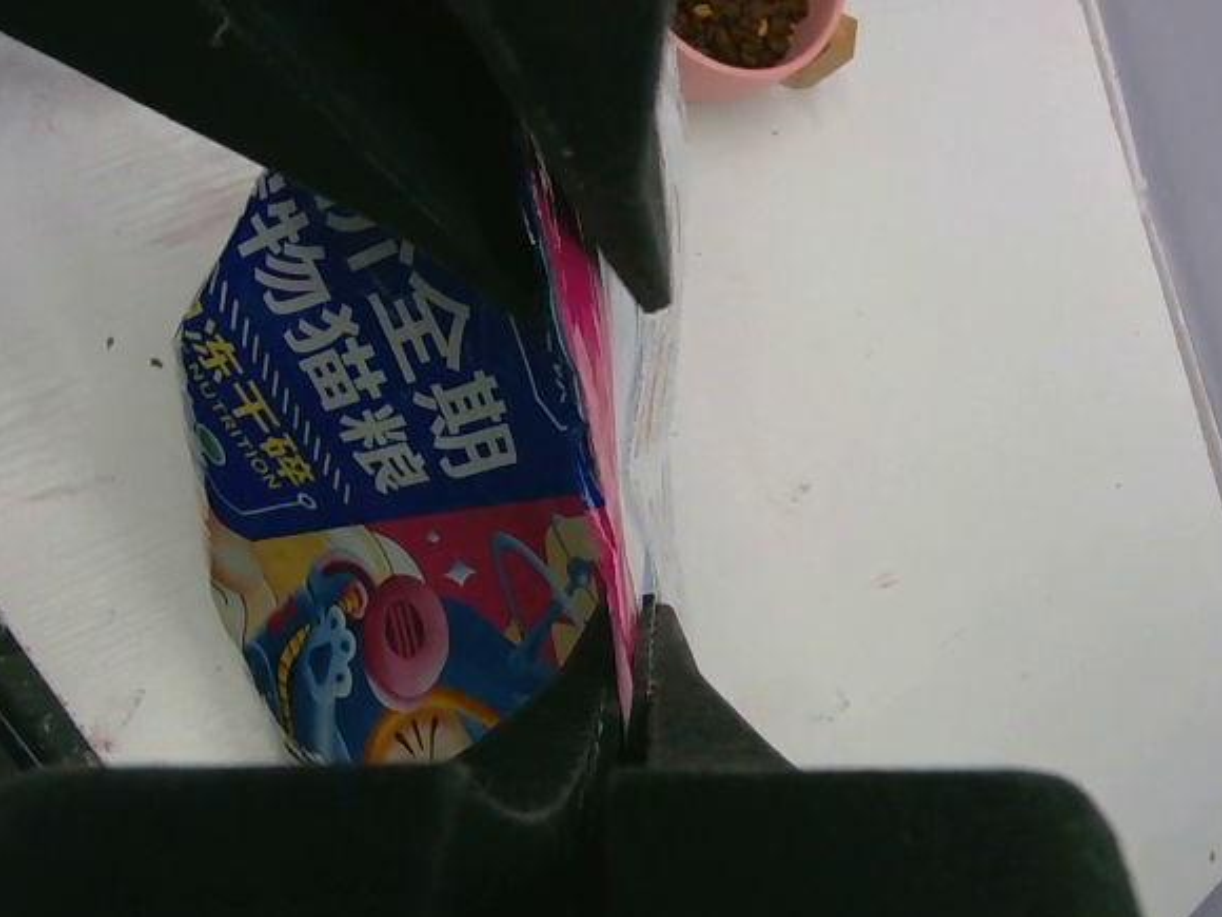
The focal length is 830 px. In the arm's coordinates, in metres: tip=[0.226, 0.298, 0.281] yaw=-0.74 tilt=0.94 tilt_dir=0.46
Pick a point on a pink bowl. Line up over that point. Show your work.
Pink bowl: pixel (812, 51)
Where the gripper would land: (413, 545)
Offset right in the picture ≈ 0.185 m
Offset up in the picture ≈ 0.241 m
Picture right, in the arm's axes = (cos(yaw), sin(yaw)) = (cos(-0.74), sin(-0.74)) = (0.738, -0.674)
Picture up, in the arm's axes = (-sin(yaw), cos(yaw)) = (0.674, 0.738)
Move = offset right · picture right + offset up · picture up = 0.185 · (0.738, -0.674) + 0.241 · (0.674, 0.738) = (0.299, 0.053) m
New position = tip + move = (0.226, 0.298) + (0.299, 0.053) = (0.525, 0.351) m
Distance to move = √(0.299² + 0.053²) = 0.304 m
Already lined up (within 0.02 m)? 0.304 ≥ 0.02, so no
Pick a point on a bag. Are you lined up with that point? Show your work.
Bag: pixel (395, 464)
Where the gripper would land: (413, 545)
Offset right in the picture ≈ -0.035 m
Offset up in the picture ≈ 0.030 m
Picture right, in the arm's axes = (cos(yaw), sin(yaw)) = (cos(-0.74), sin(-0.74)) = (0.738, -0.674)
Picture up, in the arm's axes = (-sin(yaw), cos(yaw)) = (0.674, 0.738)
Move = offset right · picture right + offset up · picture up = -0.035 · (0.738, -0.674) + 0.030 · (0.674, 0.738) = (-0.006, 0.046) m
New position = tip + move = (0.226, 0.298) + (-0.006, 0.046) = (0.220, 0.344) m
Distance to move = √((-0.006)² + 0.046²) = 0.046 m
Lined up (within 0.02 m)? 0.046 ≥ 0.02, so no
